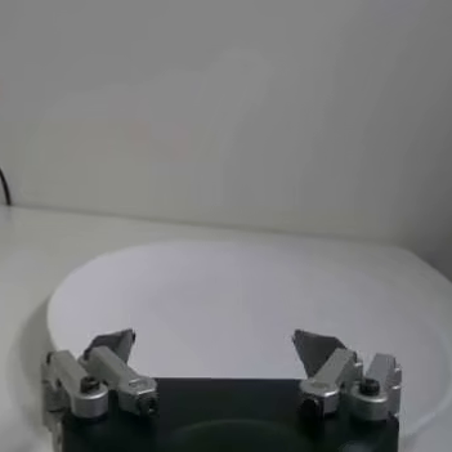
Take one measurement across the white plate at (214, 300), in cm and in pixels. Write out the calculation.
Actual size ~ 30.7 cm
Edge pixels: (82, 268), (451, 358)
Size in the image = sqrt((451 - 82)**2 + (358 - 268)**2) = 380 px
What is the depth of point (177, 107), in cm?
60.8
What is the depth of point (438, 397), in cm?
26.0
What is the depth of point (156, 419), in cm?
13.9
